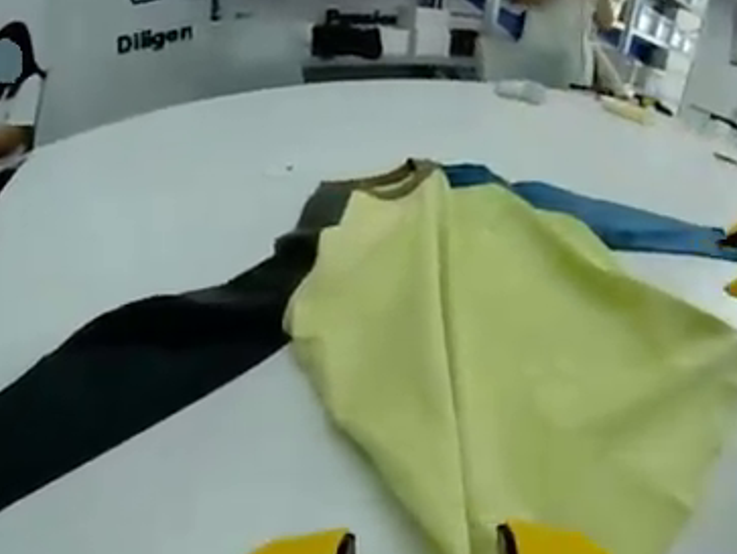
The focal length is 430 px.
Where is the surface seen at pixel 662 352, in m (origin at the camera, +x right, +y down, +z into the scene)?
(0.209, 0.048, 0.253)

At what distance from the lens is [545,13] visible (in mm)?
1306

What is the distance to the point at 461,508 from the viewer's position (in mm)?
169

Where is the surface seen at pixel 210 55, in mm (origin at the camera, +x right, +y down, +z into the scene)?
(-716, -983, 1631)

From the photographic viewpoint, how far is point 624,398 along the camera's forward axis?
220 millimetres

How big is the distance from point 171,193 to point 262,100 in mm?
499

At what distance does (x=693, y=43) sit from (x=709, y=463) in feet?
16.974

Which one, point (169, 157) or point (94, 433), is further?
point (169, 157)

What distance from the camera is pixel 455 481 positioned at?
0.179 metres

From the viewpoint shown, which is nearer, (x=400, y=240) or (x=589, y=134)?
(x=400, y=240)

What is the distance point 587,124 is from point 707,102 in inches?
156.83

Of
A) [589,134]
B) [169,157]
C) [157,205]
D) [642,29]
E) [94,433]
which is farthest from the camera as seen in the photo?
[642,29]

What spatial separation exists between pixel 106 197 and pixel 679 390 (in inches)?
24.23

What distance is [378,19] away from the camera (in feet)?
8.250

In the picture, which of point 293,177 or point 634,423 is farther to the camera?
point 293,177

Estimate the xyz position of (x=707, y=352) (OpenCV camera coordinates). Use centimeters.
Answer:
(25.6, 4.9, 25.0)

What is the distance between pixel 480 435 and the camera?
0.202 metres

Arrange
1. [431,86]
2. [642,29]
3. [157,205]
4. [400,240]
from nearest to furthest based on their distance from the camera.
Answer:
1. [400,240]
2. [157,205]
3. [431,86]
4. [642,29]

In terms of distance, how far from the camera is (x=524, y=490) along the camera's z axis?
0.176 metres

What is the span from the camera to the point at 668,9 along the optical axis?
2.862 m

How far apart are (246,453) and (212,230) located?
243 millimetres

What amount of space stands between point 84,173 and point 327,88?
2.007 ft

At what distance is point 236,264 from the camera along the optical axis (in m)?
0.335
